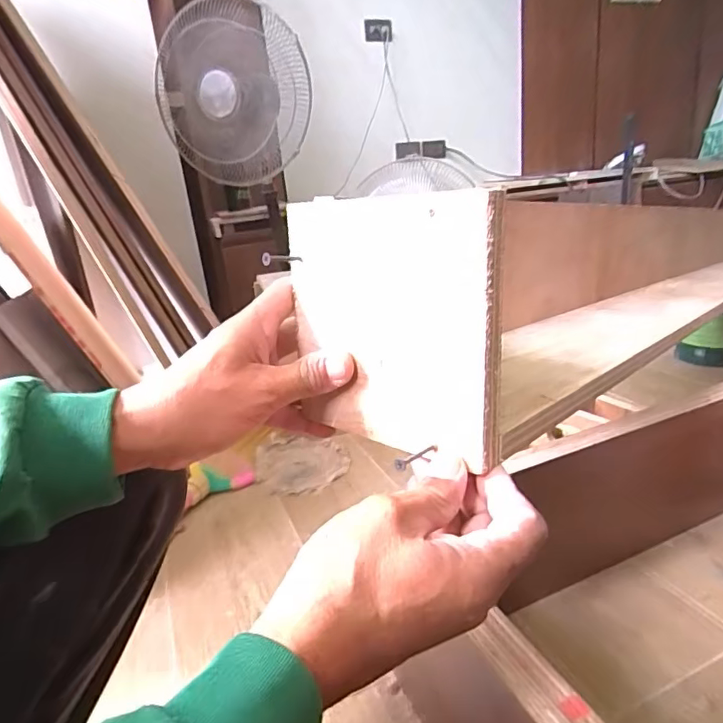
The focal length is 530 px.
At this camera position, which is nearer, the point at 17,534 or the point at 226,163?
the point at 17,534

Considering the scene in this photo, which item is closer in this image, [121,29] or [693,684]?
[693,684]

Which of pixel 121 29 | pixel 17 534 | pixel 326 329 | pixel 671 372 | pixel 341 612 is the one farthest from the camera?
pixel 121 29

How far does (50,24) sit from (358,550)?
1.849m

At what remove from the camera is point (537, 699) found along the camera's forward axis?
342 mm

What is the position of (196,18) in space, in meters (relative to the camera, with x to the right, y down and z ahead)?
(-0.381, -0.791, 1.218)

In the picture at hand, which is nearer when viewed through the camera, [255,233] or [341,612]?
[341,612]

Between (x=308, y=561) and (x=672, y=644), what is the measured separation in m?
0.541

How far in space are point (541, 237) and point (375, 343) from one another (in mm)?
322

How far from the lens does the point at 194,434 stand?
11.94 inches

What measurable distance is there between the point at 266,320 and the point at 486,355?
0.483 feet

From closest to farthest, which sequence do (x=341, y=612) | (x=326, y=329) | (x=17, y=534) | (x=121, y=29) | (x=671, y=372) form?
(x=341, y=612) → (x=17, y=534) → (x=326, y=329) → (x=671, y=372) → (x=121, y=29)

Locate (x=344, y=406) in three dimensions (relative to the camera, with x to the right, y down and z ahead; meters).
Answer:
(-0.011, 0.030, 0.350)

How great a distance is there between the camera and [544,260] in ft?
1.902

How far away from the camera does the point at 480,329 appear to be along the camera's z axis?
0.879ft

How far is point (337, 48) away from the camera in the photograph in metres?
1.944

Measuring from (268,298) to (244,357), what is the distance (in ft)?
0.158

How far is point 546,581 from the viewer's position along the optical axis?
68.1 cm

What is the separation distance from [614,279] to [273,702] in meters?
0.707

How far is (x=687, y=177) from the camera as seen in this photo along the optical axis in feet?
6.609

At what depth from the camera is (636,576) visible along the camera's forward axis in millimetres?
673

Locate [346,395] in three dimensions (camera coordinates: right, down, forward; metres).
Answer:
(-0.010, 0.022, 0.348)

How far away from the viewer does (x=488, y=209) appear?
9.92 inches
